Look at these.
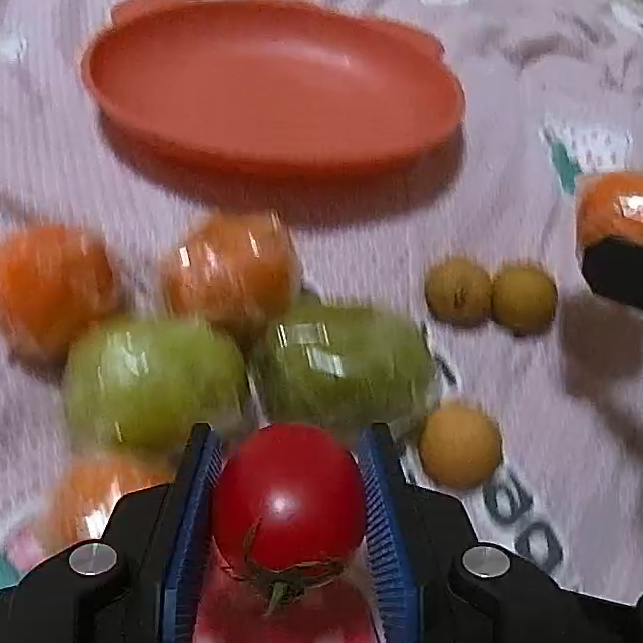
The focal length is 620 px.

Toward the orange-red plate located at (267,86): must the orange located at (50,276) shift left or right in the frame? right
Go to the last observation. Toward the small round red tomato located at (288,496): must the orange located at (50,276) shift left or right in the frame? right
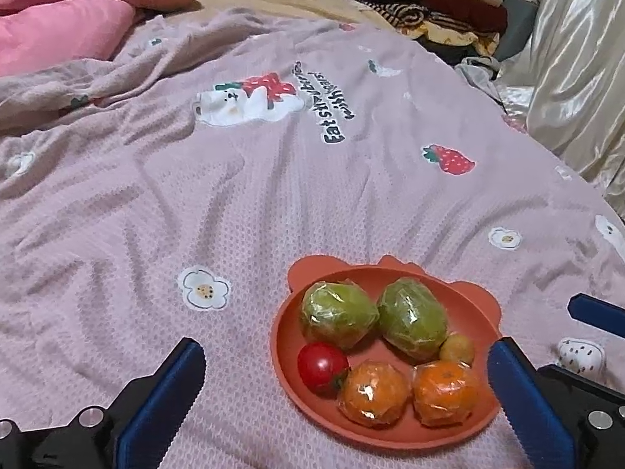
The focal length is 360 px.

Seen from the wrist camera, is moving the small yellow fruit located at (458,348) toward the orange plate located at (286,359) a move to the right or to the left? left
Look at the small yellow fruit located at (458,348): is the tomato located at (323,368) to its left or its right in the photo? left
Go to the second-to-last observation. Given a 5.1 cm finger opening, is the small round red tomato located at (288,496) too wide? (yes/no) no
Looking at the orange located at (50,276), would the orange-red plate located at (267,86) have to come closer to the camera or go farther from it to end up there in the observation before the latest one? closer
